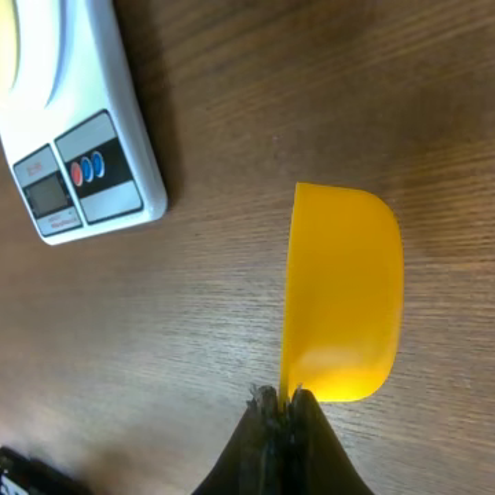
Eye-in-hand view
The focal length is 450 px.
(1) Which object lies further away from the lens, the scale at (76, 143) or the bright yellow scoop? Answer in JSON.
Solution: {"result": "scale"}
(2) Quick question, how long is the bright yellow scoop? (Unit: inches) Answer in JSON.
Solution: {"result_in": 2.2}
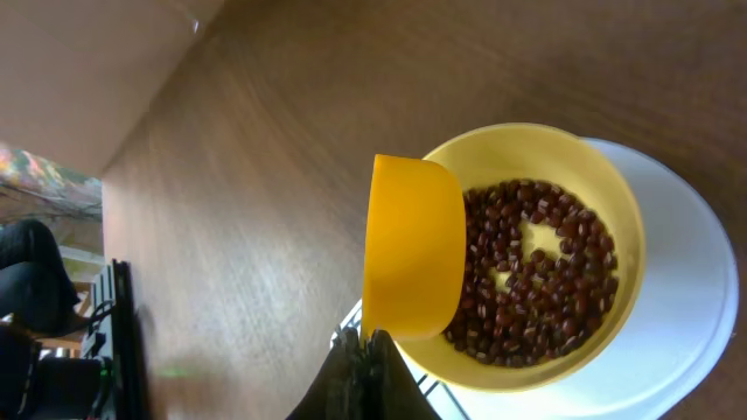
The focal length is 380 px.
(3) Which object lies further away from the lens, the bright yellow scoop or the bowl at (502, 152)? Answer in JSON.
Solution: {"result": "bowl"}
